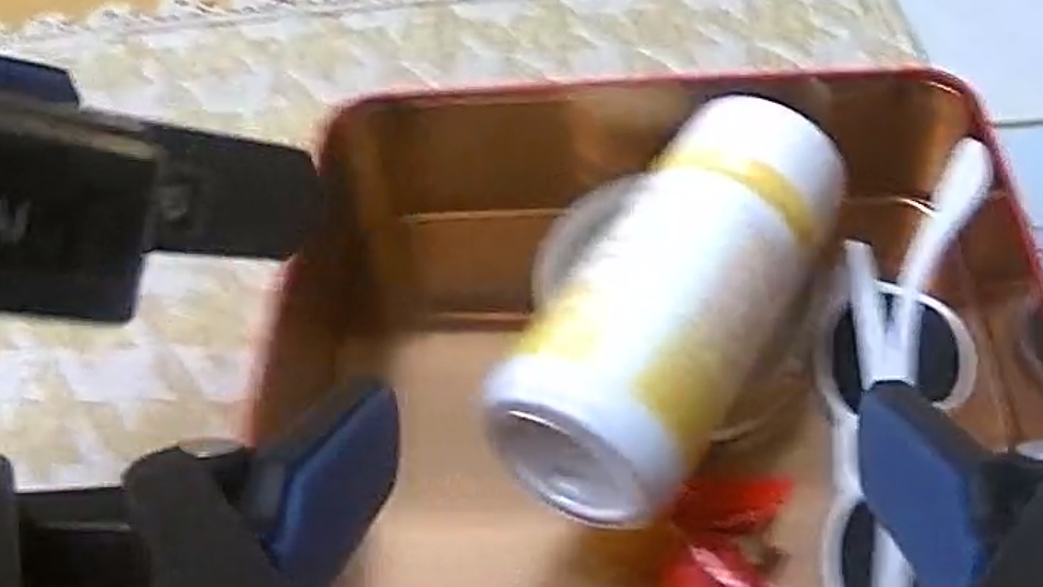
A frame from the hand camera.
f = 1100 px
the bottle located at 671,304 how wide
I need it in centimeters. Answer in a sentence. To fit around the bottle located at 671,304, the fingers should spread 4.4 centimeters.
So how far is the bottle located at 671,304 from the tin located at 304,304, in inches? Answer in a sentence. In the real scene, the bottle located at 671,304 and the tin located at 304,304 are separated by 4.0 inches, point to point.
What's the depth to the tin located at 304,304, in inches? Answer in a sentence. The distance between the lens and the tin located at 304,304 is 10.5 inches.
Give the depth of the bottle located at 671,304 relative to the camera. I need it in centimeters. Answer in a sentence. The z-distance from the camera to the bottle located at 671,304 is 22.4 centimeters.
